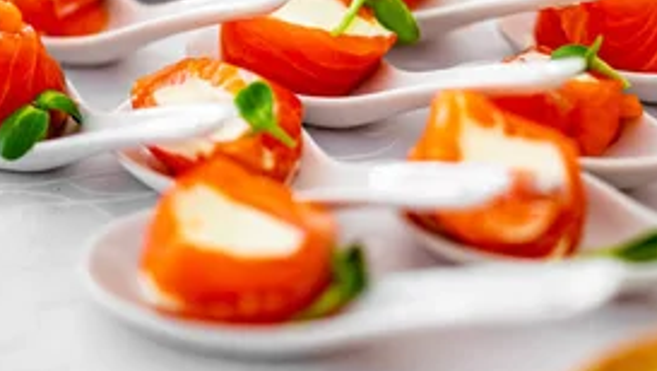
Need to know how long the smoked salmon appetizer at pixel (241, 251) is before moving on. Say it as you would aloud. five centimetres
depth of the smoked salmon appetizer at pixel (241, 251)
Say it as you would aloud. forty-nine centimetres
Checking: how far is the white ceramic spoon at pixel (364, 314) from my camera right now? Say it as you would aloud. forty-nine centimetres
